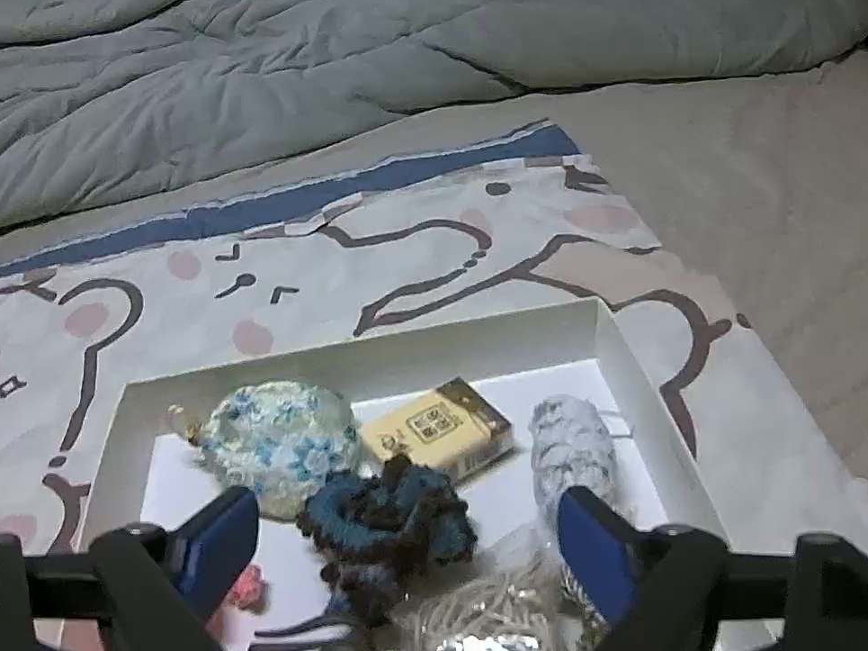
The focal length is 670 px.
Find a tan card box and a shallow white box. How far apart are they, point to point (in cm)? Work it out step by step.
Tan card box: at (436, 439), depth ≈ 36.7 cm
Shallow white box: at (625, 352), depth ≈ 38.2 cm
Offset in the image plane ≈ 12.2 cm
Depth offset = 38.2 - 36.7 = 1.5 cm
Total distance = √(offset in the image plane² + depth offset²) = √(12.2² + 1.5²) = 12.3 cm
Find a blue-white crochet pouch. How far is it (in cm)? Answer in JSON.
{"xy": [281, 439], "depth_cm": 37.7}
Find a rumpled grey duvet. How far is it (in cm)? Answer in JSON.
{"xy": [310, 41], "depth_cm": 76.8}
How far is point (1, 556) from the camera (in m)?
0.075
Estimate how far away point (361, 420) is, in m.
0.418
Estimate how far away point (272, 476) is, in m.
0.362
